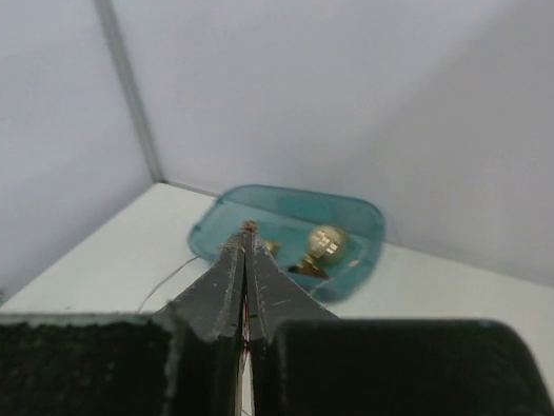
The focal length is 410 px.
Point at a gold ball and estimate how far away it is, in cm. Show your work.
Location: (327, 241)
Edges: (308, 245), (348, 245)
Size in pixels = 348 - 308 = 40 px
True size ≈ 7.6 cm
Distance from the camera = focal length * true size / size in pixels = 410 * 7.6 / 40 = 77.9 cm
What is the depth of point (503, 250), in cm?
73.2
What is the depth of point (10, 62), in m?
0.828
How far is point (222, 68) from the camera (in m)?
0.867
